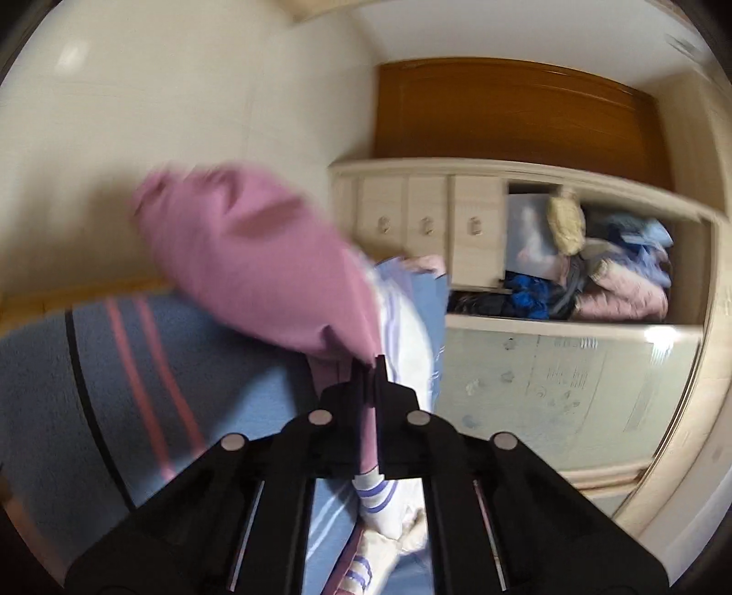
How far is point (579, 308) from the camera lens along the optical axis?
94.0 centimetres

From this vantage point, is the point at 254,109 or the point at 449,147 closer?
the point at 254,109

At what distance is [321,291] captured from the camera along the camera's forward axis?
0.111 m

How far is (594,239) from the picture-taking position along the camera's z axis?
1.045 meters

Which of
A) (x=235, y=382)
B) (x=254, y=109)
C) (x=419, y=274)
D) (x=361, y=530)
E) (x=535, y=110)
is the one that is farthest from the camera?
(x=535, y=110)

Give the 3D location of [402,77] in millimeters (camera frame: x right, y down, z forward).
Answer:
(229, -1343, 1373)

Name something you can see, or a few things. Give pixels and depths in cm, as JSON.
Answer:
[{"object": "open wardrobe", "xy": [595, 275], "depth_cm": 82.9}]

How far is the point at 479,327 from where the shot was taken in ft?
3.295

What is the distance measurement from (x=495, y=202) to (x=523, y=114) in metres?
0.783

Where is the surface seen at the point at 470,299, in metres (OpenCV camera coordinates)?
(0.411, 0.027, 1.058)

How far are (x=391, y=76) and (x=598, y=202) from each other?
1407 millimetres

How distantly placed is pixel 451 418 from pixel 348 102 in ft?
5.203

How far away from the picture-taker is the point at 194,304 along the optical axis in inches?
3.95

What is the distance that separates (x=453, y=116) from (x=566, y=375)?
1432 millimetres

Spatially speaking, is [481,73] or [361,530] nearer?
[361,530]

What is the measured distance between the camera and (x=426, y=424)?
7.7 cm

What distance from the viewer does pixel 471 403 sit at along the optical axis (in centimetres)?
108.0

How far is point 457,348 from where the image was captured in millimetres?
1061
